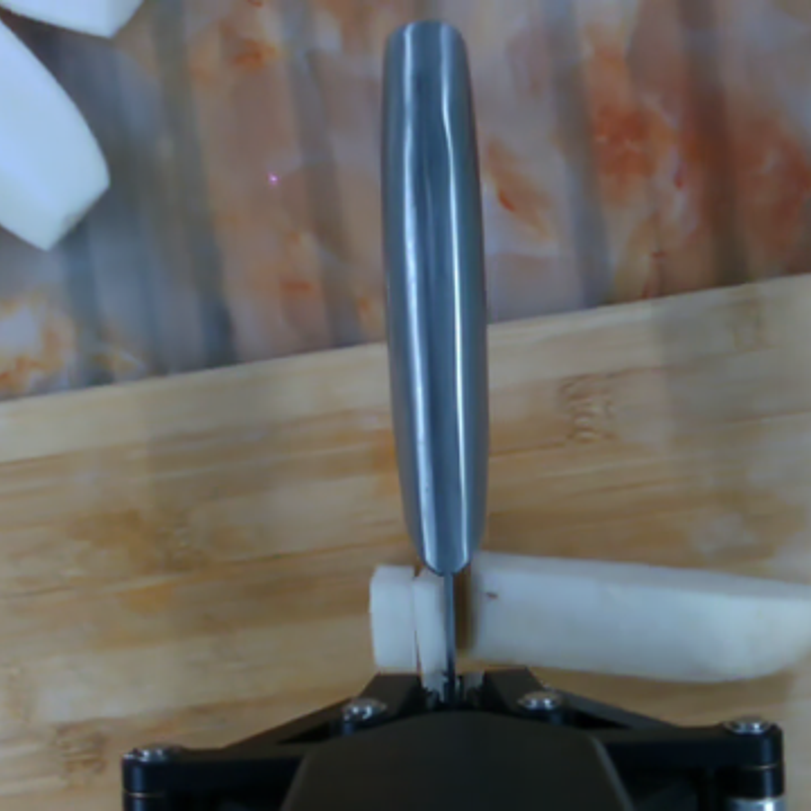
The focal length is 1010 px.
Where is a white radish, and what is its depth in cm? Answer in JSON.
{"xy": [661, 622], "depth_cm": 27.6}
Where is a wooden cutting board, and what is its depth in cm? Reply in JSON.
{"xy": [95, 553], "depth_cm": 30.9}
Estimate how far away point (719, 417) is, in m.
0.296
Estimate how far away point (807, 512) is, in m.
0.295
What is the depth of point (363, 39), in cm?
31.6
